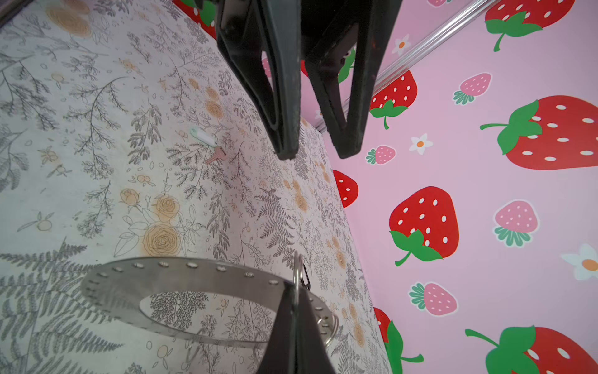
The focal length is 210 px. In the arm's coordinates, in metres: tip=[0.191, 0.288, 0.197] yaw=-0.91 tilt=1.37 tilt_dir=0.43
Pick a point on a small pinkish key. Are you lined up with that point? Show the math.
Small pinkish key: pixel (219, 152)
Going straight down, the gripper lands at: (126, 354)
Error right in the picture ≈ 0.007 m
Error up in the picture ≈ 0.266 m
Picture right, in the arm's axes = (cos(yaw), sin(yaw)) = (cos(-0.91), sin(-0.91)) = (0.614, -0.790)
Picture up, in the arm's axes = (-sin(yaw), cos(yaw)) = (0.790, 0.614)
Move = error right × picture right + error up × picture up = 0.007 × (0.614, -0.790) + 0.266 × (0.790, 0.614) = (0.214, 0.158) m
Goal = tip + move = (0.191, 0.288) + (0.214, 0.158) = (0.405, 0.446) m
Length of the move = √(0.214² + 0.158²) = 0.266 m
Lined up (within 0.02 m)? 0.266 ≥ 0.02, so no
